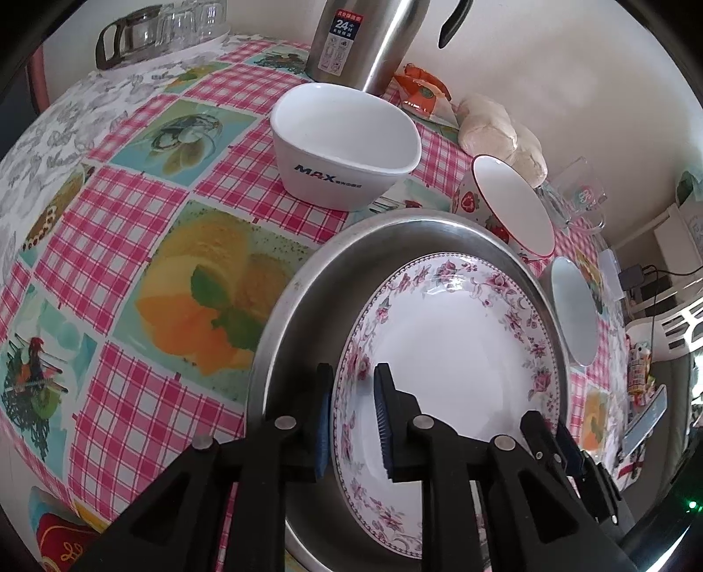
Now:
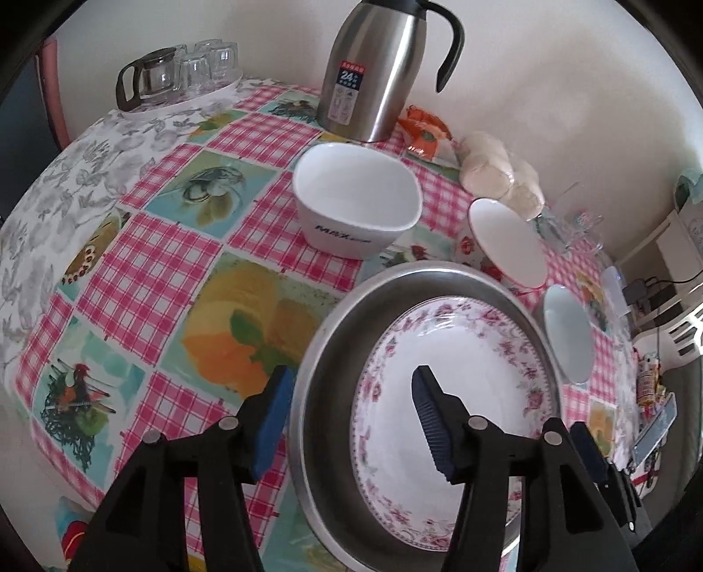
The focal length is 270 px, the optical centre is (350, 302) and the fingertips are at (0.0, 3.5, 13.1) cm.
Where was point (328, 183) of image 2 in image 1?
[314, 121]
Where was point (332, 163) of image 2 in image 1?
[319, 101]
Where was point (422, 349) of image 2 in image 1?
[420, 316]
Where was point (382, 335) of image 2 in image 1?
[373, 294]
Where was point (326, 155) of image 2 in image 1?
[313, 93]
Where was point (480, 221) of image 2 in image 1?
[484, 177]
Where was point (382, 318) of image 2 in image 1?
[373, 274]
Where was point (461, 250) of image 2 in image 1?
[462, 208]
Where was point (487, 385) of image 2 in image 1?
[488, 362]
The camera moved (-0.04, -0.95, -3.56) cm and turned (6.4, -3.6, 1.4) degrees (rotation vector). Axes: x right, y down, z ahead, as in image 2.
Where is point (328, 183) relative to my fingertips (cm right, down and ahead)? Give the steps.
Same point in image 1: (314, 121)
Lens distortion: too large to triangulate
Estimated depth ≈ 25.6 cm
Right of the camera ≈ -2.2 cm
Down from the camera ≈ -12.1 cm
From the fingertips = (right, down, depth) - fingertips = (-2.2, -12.1, 25.6) - (0.0, 3.5, 13.1) = (-2.2, -15.6, 12.5) cm
Between the fingers? no
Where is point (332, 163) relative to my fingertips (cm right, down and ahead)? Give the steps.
Same point in image 1: (319, 101)
Lens distortion: too large to triangulate
Estimated depth ≈ 23.8 cm
Right of the camera ≈ -1.7 cm
Down from the camera ≈ -13.6 cm
From the fingertips = (right, down, depth) - fingertips = (-1.7, -13.6, 23.8) - (0.0, 3.5, 13.1) = (-1.7, -17.1, 10.7) cm
Between the fingers? no
